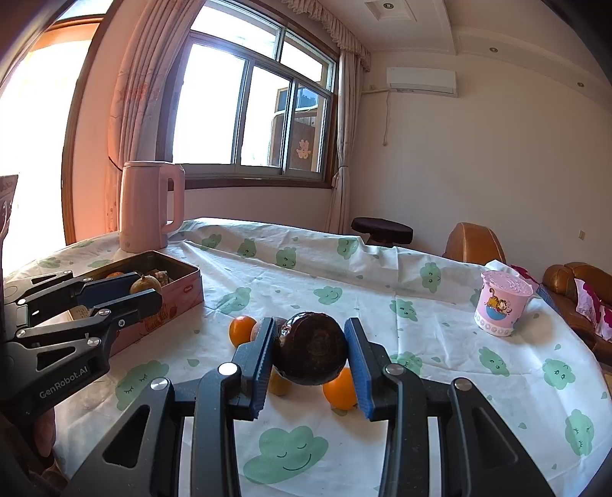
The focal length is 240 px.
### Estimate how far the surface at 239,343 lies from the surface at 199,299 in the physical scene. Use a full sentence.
The direct distance between the surface at 199,299 and the surface at 239,343 works out to 12.1 cm.

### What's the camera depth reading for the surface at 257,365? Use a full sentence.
The surface at 257,365 is at a depth of 8.2 cm.

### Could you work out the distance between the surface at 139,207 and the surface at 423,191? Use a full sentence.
The direct distance between the surface at 139,207 and the surface at 423,191 works out to 242.6 cm.

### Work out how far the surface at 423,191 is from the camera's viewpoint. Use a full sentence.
The surface at 423,191 has a depth from the camera of 215.9 cm.

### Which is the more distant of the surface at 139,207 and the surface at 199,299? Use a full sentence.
In this photo, of the surface at 139,207 and the surface at 199,299, the more distant one is the surface at 139,207.

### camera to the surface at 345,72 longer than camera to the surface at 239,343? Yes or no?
Yes

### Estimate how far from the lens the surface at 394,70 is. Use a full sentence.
The picture puts the surface at 394,70 at a depth of 179.6 cm.

